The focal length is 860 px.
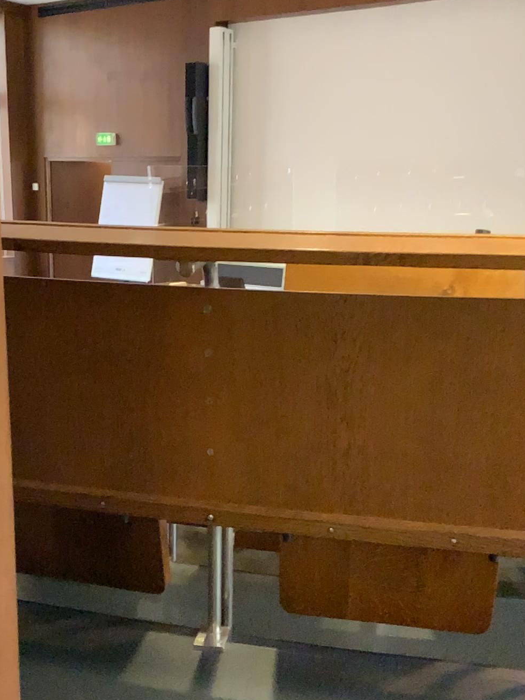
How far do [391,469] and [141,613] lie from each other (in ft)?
3.03

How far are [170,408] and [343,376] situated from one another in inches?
12.7

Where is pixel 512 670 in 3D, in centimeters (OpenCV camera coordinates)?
(46, 59, 159)

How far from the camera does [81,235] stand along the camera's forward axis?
1.44 metres

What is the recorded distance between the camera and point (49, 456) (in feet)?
5.35

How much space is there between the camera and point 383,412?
1.47m

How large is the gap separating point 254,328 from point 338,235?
0.23 m

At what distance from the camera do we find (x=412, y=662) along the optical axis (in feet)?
5.24

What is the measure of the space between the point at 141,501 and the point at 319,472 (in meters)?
0.35

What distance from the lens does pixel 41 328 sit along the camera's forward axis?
1.57 meters

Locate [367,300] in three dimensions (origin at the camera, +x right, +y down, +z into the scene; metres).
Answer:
(0.17, -0.08, 1.43)

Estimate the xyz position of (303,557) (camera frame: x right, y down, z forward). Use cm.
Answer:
(8, 41, 167)

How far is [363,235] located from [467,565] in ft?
2.26

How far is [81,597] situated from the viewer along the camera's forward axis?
78.4 inches

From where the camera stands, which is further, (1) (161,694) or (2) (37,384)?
(2) (37,384)

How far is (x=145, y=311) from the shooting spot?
4.95 feet

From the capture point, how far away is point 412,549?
5.26 ft

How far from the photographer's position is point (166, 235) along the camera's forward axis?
139cm

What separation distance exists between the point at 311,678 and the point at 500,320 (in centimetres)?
71
